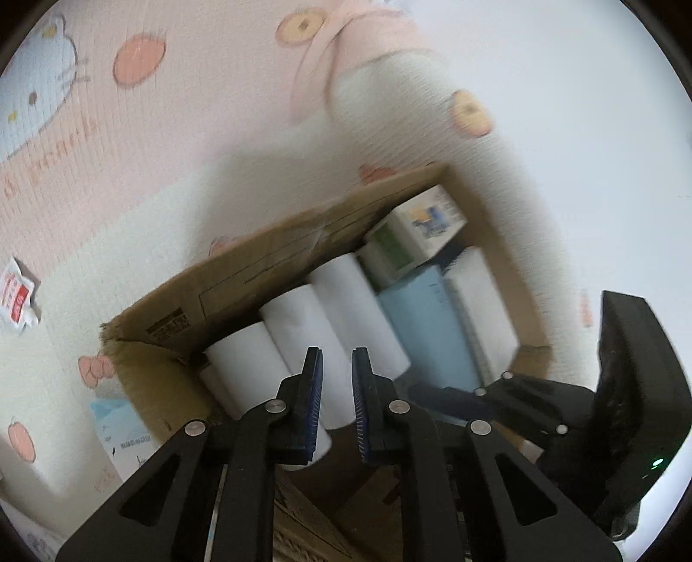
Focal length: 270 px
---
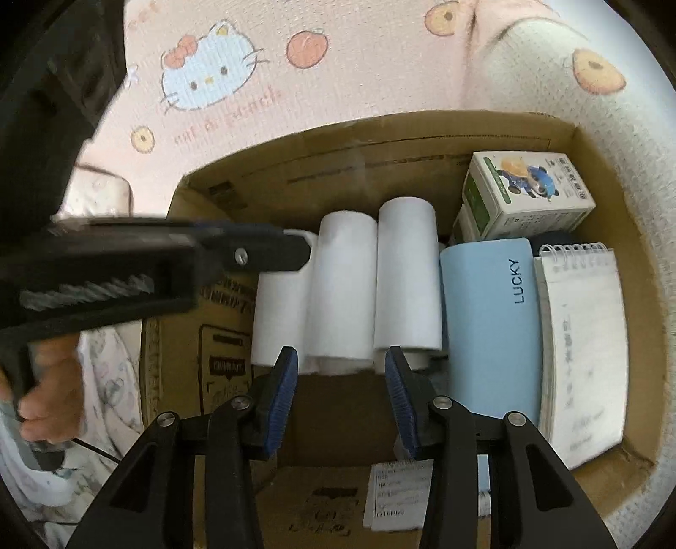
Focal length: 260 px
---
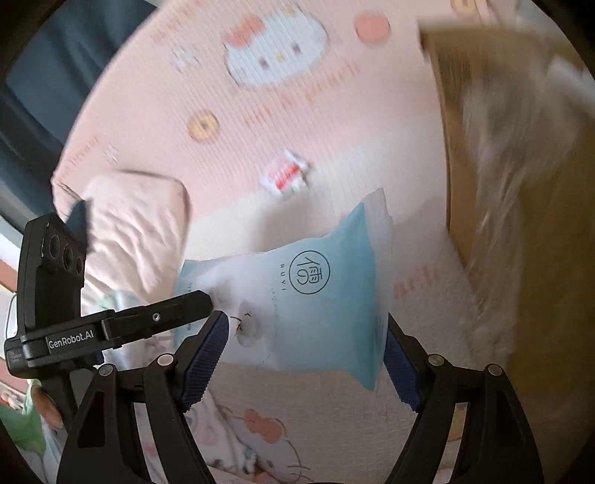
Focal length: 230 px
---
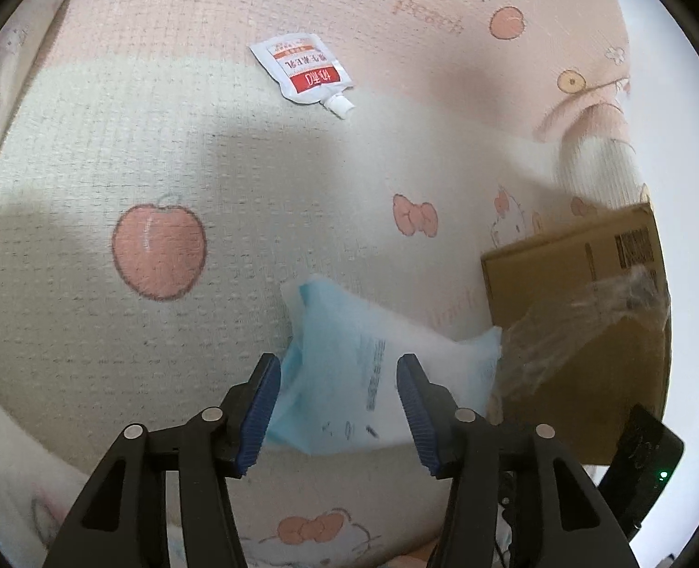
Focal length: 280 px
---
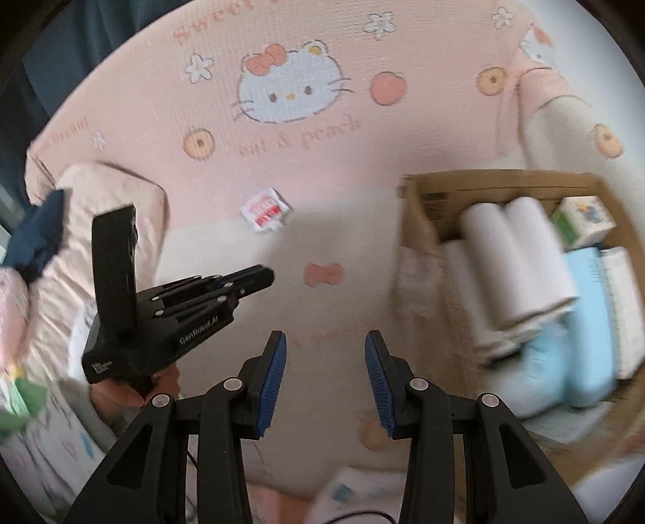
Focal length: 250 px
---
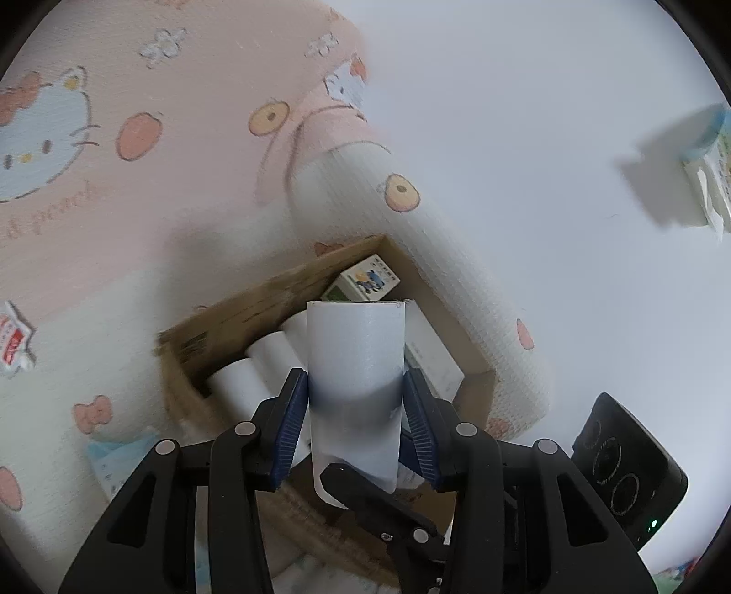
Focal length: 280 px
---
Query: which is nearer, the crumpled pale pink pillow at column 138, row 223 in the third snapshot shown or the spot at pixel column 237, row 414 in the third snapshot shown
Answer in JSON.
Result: {"answer": "spot at pixel column 237, row 414 in the third snapshot shown"}
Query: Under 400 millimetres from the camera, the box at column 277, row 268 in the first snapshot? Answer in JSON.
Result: {"answer": true}
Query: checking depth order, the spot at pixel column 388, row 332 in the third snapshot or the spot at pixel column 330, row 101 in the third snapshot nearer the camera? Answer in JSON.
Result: {"answer": "spot at pixel column 388, row 332 in the third snapshot"}
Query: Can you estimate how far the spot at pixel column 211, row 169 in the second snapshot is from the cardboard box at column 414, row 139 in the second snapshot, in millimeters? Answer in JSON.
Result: {"answer_mm": 149}
